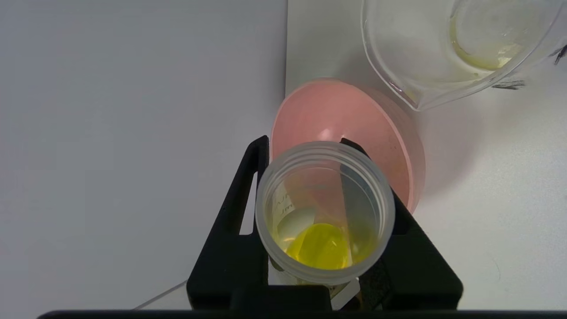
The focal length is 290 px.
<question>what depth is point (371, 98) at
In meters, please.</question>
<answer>0.192 meters.</answer>
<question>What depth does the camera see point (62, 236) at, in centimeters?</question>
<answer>25.0 centimeters.</answer>
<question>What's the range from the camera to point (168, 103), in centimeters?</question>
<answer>27.3 centimeters.</answer>
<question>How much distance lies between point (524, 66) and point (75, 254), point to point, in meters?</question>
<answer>0.389 meters.</answer>
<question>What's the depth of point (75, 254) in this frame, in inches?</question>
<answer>10.3 inches.</answer>
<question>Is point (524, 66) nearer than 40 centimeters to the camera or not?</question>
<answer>Yes.</answer>
